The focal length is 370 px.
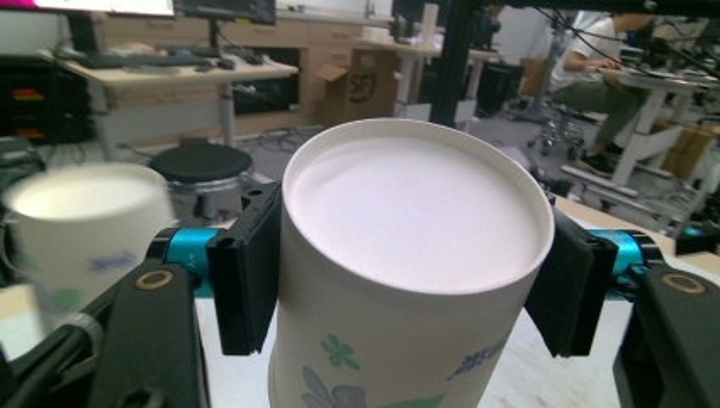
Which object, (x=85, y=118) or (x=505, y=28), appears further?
(x=505, y=28)

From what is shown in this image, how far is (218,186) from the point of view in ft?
3.635

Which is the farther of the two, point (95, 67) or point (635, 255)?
point (95, 67)

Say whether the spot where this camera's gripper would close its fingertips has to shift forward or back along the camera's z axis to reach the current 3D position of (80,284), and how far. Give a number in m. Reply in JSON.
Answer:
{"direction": "forward", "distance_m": 0.030}

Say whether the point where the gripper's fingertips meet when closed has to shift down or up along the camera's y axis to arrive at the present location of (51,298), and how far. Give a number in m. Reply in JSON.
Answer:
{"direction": "down", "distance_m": 0.030}

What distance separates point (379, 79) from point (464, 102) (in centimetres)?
63.3

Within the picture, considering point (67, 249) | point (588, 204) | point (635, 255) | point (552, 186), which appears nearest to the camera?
point (635, 255)

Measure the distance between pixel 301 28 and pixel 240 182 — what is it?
6.319 feet

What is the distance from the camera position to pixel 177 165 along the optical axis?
1.126m

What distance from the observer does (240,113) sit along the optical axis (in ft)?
8.782

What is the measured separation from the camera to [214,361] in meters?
0.295

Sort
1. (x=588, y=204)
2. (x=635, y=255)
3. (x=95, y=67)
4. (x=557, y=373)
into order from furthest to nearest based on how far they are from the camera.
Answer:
(x=588, y=204) > (x=95, y=67) > (x=557, y=373) > (x=635, y=255)

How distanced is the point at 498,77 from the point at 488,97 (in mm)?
234

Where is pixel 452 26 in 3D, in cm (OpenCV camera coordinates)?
(33.7, -64.7, 134.0)

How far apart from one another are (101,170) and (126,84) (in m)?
1.198

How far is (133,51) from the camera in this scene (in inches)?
57.77

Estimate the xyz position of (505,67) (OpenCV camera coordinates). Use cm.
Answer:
(172.5, -162.4, 436.8)

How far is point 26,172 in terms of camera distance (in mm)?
1237

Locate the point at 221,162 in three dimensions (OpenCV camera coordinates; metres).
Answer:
(-0.447, -0.133, 1.188)

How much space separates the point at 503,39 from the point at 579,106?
2195 mm

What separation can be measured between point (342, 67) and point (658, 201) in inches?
87.73

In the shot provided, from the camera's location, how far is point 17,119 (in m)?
2.039

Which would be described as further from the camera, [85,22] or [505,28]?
[505,28]

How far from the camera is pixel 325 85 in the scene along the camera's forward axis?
298.5cm

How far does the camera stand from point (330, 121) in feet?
9.291

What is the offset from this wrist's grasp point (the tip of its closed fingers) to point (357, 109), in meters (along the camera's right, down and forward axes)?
(-0.030, -0.695, 2.588)

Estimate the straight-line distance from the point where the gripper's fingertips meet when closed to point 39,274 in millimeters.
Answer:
139
